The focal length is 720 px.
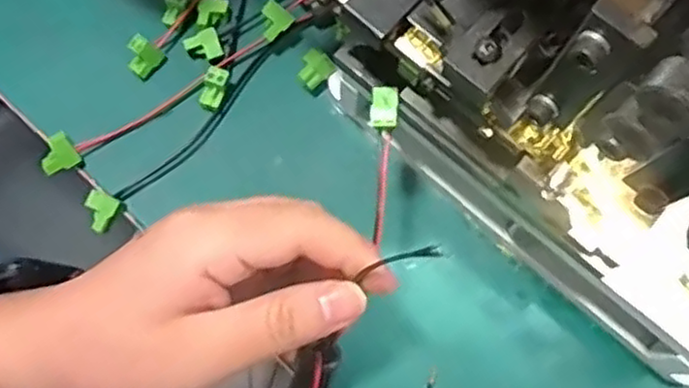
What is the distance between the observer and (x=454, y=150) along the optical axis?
0.972 ft

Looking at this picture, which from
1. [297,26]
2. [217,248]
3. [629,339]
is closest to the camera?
[217,248]

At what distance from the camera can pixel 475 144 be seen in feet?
0.956

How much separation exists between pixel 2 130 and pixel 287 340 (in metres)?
1.051

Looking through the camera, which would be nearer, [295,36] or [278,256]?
[278,256]

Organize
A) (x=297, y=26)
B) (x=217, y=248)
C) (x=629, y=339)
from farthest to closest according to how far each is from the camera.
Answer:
(x=297, y=26)
(x=629, y=339)
(x=217, y=248)

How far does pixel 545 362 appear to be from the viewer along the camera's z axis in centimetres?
35.5

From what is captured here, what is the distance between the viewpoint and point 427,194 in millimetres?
369

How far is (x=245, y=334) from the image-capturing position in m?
0.265

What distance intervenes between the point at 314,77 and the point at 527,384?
18.5cm

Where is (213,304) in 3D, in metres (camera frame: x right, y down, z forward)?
(-0.049, 0.040, 0.270)

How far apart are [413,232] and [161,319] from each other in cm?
14.9

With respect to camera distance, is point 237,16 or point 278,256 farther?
point 237,16

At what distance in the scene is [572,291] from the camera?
34.8 cm

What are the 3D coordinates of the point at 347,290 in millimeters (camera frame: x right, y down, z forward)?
(1, 36, 276)

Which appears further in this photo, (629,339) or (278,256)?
(629,339)

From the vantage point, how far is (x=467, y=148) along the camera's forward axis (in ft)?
0.962

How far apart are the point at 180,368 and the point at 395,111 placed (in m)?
0.129

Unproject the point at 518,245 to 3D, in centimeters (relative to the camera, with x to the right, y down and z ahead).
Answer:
(8.5, 2.5, 35.0)

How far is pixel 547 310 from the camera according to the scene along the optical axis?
0.356 metres

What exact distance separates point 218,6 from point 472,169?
17.1 cm

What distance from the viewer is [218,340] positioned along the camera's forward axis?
0.263m

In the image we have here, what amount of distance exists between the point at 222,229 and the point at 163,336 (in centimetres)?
4.2
